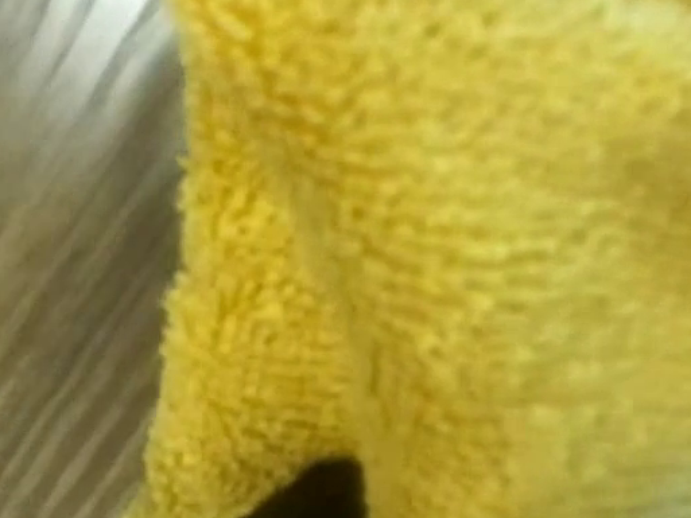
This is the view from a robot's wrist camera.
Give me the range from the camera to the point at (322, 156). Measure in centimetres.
11.8 centimetres, roughly.
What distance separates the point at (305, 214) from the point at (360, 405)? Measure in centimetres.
Somewhere around 2.6 centimetres.
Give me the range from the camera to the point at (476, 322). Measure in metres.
Looks like 0.118 metres.
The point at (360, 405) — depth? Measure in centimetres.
Roughly 12.9 centimetres from the viewpoint.
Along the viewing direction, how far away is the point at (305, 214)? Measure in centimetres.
The depth is 12.4 centimetres.
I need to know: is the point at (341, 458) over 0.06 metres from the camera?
yes
